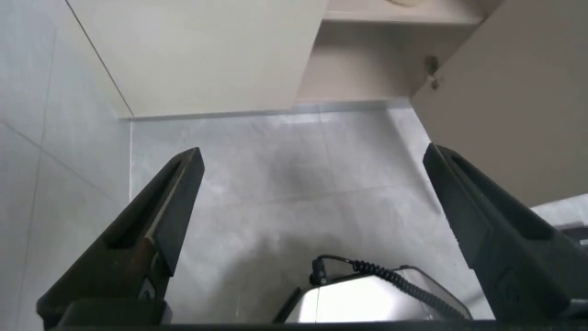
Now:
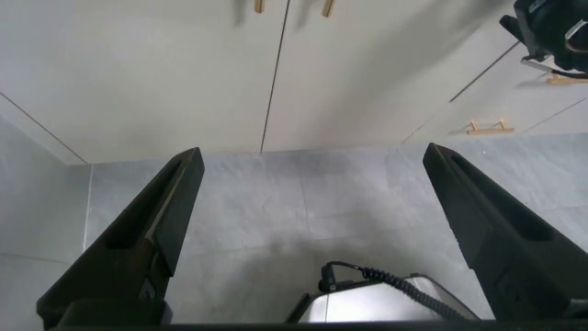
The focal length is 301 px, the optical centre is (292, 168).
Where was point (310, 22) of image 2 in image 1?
out of view
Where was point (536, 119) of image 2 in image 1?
hidden
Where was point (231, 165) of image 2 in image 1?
[259, 125]
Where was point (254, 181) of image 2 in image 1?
[282, 140]
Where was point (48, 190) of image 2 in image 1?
[106, 136]
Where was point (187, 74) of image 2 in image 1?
[251, 15]
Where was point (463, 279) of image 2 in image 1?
hidden
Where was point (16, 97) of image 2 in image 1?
[99, 34]
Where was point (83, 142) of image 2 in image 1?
[140, 89]
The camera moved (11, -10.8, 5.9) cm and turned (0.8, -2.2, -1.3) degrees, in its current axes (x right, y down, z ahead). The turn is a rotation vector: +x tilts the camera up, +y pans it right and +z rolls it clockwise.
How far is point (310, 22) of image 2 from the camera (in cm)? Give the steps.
Same point in image 1: out of view, so can't triangulate
Estimated depth ≈ 38.2 cm
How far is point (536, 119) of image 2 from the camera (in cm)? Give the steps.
Same point in image 1: hidden, so can't triangulate
Estimated depth ≈ 87.9 cm
